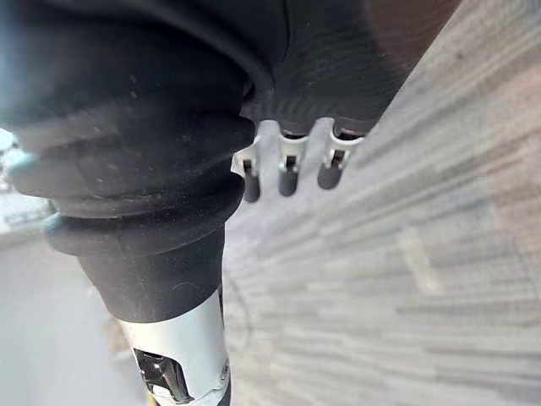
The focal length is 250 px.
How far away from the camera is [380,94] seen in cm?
9.5

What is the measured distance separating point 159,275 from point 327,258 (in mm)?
743

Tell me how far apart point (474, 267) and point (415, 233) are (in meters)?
0.12

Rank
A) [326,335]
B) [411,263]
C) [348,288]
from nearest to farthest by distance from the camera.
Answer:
1. [411,263]
2. [348,288]
3. [326,335]

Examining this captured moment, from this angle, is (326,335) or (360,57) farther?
(326,335)

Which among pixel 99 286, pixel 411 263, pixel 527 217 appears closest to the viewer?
pixel 99 286

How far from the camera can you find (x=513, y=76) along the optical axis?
368 millimetres

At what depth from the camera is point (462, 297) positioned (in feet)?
1.65

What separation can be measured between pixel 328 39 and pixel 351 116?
52mm

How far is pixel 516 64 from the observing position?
14.22 inches

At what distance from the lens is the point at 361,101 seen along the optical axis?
99 millimetres

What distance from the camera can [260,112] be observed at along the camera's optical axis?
0.324 feet

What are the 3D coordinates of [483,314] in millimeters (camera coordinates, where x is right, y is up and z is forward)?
(418, -193, 482)

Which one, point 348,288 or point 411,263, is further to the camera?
point 348,288

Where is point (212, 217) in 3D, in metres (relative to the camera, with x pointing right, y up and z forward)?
(-0.014, -0.001, 0.068)

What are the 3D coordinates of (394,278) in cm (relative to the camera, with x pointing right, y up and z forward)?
(31.3, -15.8, 61.4)

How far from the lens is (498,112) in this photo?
39.4 cm

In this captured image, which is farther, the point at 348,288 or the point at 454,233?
the point at 348,288

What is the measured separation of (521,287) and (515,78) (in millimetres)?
336

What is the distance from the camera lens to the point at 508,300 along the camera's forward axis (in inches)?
17.53

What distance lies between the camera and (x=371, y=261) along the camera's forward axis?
650 mm

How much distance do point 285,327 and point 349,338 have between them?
334 millimetres

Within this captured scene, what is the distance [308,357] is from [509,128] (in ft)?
3.04
